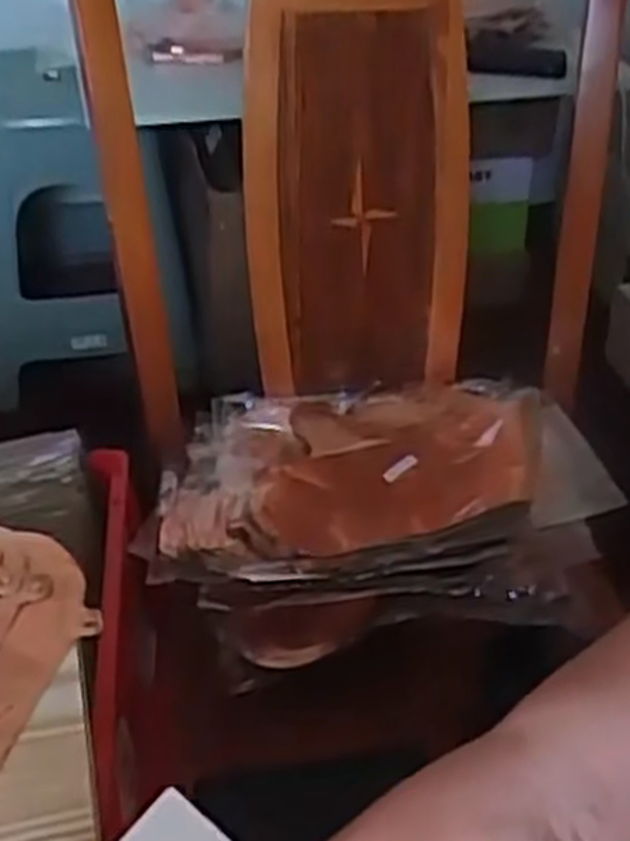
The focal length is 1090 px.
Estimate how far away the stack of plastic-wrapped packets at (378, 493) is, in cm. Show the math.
Edge pixels: (145, 527), (625, 499)
Actual size ≈ 39.1 cm
Size in pixels = √((625 − 145)² + (527 − 499)²) = 481 px
Distance from the camera = focal length × actual size ÷ size in pixels = 1090 × 39.1 ÷ 481 = 88.6 cm
